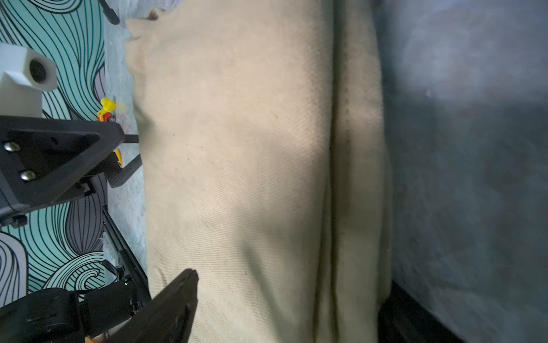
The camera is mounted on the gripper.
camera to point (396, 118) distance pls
8.1 centimetres.
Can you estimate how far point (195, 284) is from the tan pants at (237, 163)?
6.2 centimetres.
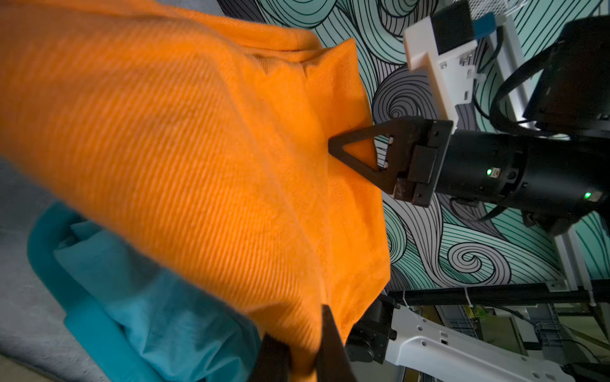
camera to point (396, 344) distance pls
29.1 centimetres.
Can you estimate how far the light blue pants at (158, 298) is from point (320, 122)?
20.3 centimetres.
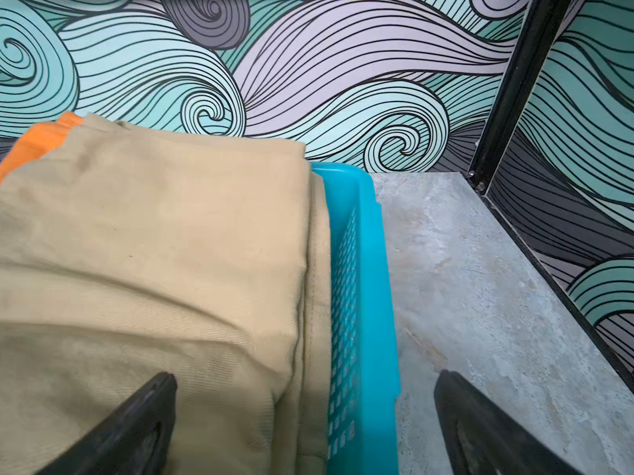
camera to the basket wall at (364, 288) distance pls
15.4 centimetres.
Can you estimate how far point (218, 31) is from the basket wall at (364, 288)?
41.2 centimetres.
